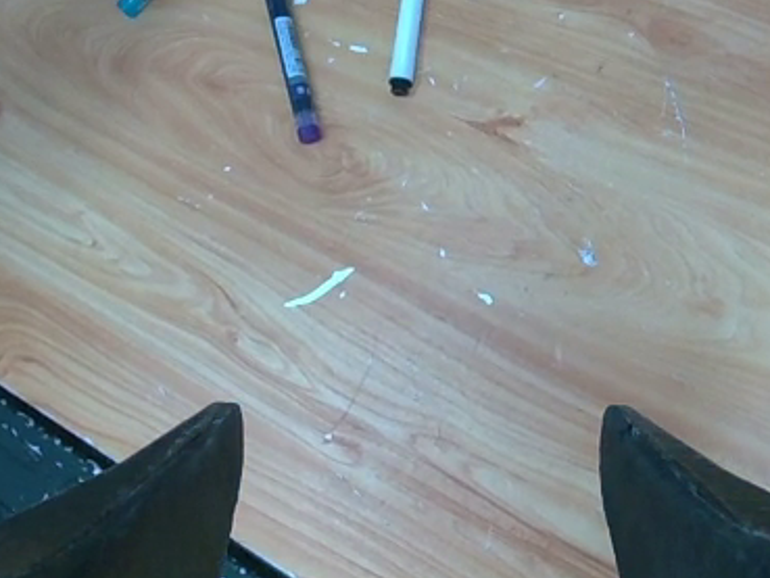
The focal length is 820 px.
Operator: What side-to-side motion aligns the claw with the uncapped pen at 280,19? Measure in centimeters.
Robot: left: 5.8 centimeters
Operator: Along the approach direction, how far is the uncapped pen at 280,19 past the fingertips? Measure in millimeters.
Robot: 249 millimeters
